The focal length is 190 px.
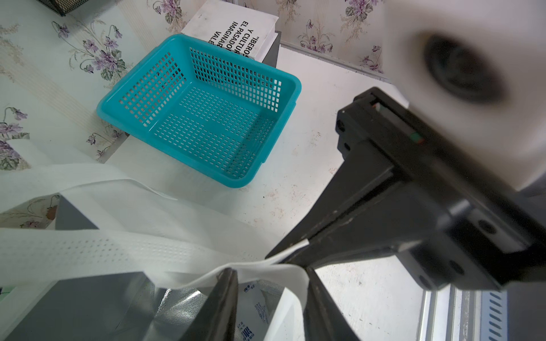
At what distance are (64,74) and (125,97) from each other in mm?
97

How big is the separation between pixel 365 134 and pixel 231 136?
1.308ft

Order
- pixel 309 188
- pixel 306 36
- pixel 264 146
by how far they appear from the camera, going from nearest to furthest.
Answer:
pixel 264 146 < pixel 309 188 < pixel 306 36

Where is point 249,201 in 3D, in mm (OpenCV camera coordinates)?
(-43, 65, 406)

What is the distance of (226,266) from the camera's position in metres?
0.097

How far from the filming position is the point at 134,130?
1.150ft

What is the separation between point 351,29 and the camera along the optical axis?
571mm

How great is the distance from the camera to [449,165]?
0.267 feet

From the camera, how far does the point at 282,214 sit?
394 mm

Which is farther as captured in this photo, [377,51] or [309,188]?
[377,51]

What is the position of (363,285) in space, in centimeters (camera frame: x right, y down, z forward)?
(16.9, 19.9, 34.5)

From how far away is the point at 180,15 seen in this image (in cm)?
53.5

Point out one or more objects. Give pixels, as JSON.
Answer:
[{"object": "ice pack", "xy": [256, 310]}]

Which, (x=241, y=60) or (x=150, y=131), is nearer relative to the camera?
(x=241, y=60)

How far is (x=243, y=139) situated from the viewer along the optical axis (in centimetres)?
46.3

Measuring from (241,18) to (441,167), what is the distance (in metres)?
0.599

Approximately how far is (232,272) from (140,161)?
45.5 centimetres

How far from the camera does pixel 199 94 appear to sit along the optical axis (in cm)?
52.1
